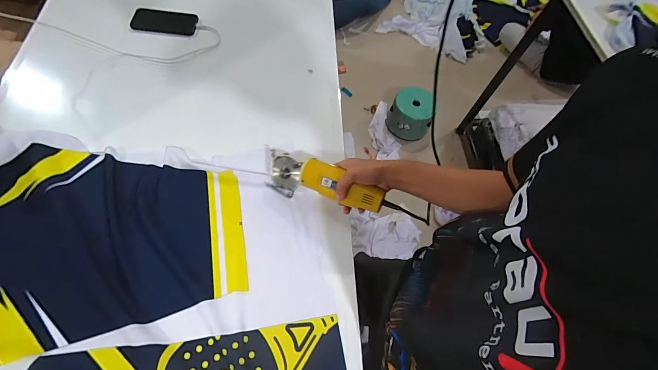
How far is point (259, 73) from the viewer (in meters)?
0.91

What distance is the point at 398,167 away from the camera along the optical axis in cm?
57.6

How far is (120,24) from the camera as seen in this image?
861 mm

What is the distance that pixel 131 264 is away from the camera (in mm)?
604

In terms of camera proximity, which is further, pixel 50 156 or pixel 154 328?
pixel 50 156

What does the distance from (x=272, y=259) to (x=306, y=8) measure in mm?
764

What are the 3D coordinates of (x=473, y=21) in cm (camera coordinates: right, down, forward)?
(92.9, -104.5, 207.6)

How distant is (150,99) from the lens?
2.638 feet

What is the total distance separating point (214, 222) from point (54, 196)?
1.036 feet

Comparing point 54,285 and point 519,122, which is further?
point 519,122

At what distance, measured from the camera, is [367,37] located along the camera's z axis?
2.03 metres

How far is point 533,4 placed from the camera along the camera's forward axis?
2.27 meters

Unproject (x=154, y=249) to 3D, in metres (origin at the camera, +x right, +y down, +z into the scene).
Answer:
(-0.335, 0.123, 0.625)

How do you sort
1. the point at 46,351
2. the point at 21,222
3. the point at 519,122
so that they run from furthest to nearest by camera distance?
the point at 519,122 → the point at 21,222 → the point at 46,351

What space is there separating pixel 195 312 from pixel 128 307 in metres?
0.11

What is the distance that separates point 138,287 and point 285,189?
0.32m

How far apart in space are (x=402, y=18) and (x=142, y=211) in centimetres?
202.7

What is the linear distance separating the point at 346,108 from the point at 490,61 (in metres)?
0.97

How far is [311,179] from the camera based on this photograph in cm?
63.3

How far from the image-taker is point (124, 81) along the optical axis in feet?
2.60

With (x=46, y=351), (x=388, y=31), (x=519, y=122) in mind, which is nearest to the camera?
(x=46, y=351)

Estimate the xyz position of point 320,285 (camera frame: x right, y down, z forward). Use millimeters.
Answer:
(-16, 190, 614)

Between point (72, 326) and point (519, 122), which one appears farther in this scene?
point (519, 122)
